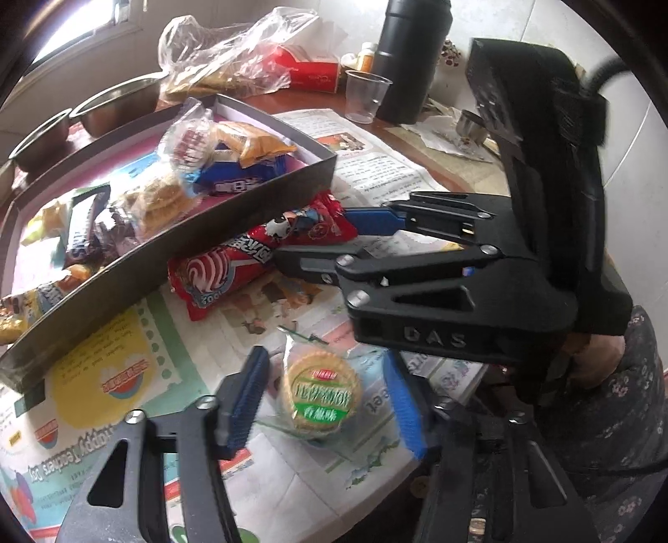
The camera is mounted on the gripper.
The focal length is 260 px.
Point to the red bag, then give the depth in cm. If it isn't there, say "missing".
(259,255), 13.8 cm
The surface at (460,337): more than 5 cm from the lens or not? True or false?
True
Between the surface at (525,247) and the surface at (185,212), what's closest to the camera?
The surface at (525,247)
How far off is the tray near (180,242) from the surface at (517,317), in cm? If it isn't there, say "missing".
15.3 cm
